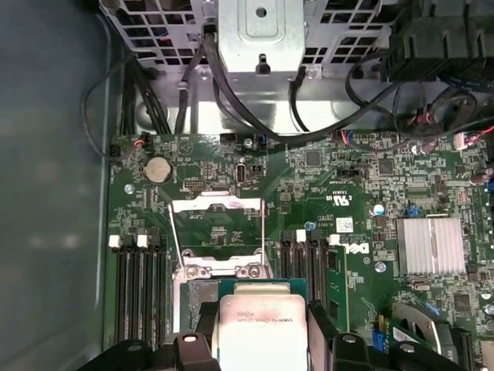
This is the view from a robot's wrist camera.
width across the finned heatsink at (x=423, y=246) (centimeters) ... 4.7
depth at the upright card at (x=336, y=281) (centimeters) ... 21.1
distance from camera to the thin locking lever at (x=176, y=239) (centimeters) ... 22.9
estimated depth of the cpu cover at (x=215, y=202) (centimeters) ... 23.8
